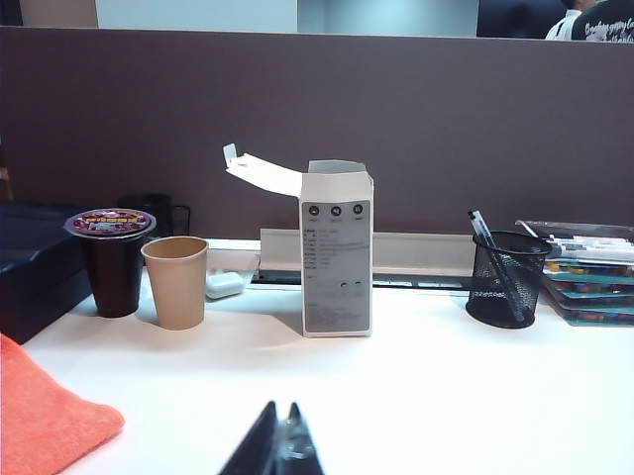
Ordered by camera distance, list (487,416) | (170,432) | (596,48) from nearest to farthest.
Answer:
(170,432), (487,416), (596,48)

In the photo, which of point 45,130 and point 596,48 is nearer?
point 596,48

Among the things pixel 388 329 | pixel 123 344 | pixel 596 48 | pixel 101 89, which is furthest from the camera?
pixel 101 89

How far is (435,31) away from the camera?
1912mm

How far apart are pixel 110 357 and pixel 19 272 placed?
0.439 ft

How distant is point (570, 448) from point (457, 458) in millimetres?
95

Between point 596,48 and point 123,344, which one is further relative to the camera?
point 596,48

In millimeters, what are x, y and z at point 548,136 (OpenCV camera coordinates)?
(338, -156, 686)

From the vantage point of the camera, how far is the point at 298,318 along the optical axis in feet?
1.828

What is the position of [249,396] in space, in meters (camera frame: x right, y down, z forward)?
(-0.070, 0.145, 0.414)

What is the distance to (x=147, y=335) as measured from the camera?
51.1 cm

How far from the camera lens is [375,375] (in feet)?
1.472

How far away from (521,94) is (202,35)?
476mm

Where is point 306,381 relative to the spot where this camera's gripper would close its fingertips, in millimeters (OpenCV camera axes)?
(-9, 101, 342)

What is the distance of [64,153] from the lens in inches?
28.51

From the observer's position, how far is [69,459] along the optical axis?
0.331m

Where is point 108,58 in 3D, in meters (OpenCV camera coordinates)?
(-0.324, -0.269, 0.675)

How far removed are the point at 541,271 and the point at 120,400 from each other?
0.474 metres

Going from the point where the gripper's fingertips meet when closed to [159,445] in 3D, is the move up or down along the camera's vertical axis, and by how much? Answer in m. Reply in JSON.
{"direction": "down", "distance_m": 0.126}

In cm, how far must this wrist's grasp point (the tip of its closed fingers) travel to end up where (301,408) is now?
32.7

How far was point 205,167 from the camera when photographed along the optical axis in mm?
723

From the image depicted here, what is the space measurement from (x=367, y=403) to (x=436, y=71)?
484mm

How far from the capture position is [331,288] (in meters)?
0.495

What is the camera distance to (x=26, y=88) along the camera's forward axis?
0.692 metres

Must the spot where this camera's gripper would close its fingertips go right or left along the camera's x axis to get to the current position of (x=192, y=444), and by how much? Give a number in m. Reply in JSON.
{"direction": "left", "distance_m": 0.096}

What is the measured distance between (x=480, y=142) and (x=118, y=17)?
0.963m

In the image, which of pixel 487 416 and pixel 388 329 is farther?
pixel 388 329
